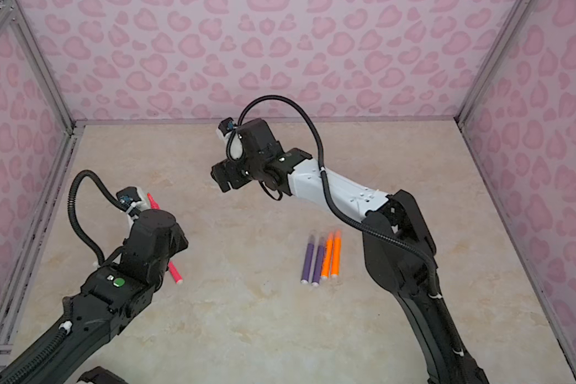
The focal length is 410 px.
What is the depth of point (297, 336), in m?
0.848
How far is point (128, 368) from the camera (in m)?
0.815
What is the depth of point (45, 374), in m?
0.463
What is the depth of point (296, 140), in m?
1.189
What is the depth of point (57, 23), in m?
1.017
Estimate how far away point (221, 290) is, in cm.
90.9
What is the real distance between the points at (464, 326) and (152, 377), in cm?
64.1
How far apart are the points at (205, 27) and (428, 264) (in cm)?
74.0
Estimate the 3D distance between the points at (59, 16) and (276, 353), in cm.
91.2
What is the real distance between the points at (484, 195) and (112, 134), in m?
1.034
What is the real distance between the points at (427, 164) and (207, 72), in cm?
65.4
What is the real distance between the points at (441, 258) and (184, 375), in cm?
62.1
